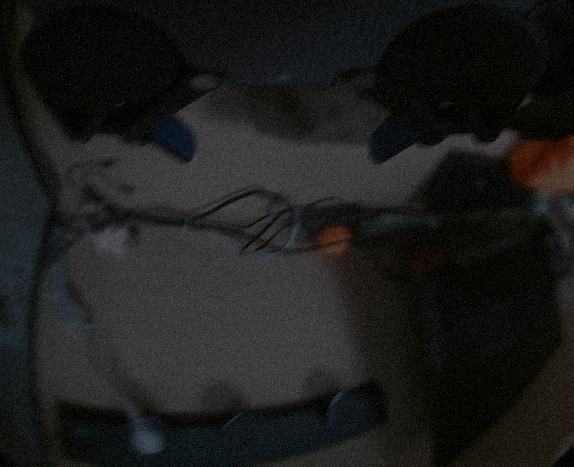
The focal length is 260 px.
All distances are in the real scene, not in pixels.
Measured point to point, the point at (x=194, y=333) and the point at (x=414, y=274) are 31.8 cm apart.
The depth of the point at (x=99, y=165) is 27.7 cm.
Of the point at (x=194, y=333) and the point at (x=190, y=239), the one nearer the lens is the point at (x=194, y=333).
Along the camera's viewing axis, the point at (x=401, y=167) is 39.1 cm out.
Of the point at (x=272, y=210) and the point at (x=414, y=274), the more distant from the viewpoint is the point at (x=272, y=210).
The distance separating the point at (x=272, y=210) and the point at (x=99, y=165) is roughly 26.4 cm.
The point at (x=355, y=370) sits 37.5 cm from the camera.
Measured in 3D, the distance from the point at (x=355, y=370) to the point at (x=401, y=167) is 33.1 cm.
